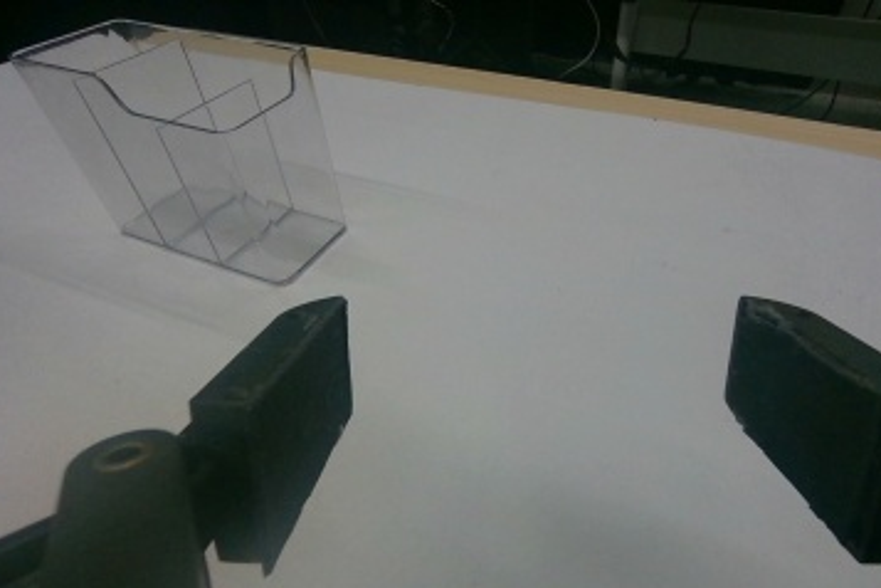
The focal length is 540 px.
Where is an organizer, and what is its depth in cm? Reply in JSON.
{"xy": [183, 149], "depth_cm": 23.2}
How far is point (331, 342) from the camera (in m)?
0.09
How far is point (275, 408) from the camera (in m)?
0.07
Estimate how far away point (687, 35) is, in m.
1.45
